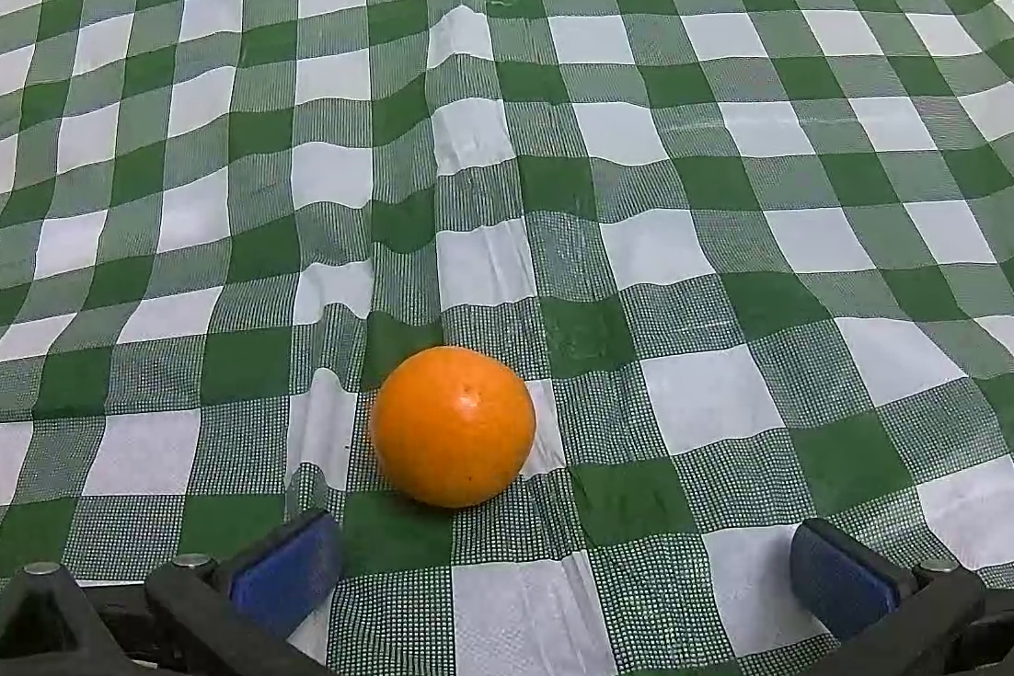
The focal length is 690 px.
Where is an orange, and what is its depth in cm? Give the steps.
Pixel: (454, 427)
Edges: (374, 398), (527, 459)
Size in the image = √((527 − 374)² + (459 − 398)²) = 165 px
Real size ≈ 3.9 cm
Distance = focal length × real size / size in the image = 690 × 3.9 / 165 = 16.3 cm
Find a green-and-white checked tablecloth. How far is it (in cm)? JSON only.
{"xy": [668, 132], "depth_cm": 26.1}
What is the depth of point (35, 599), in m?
0.069
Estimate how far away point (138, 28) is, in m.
0.259
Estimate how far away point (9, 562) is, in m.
0.127
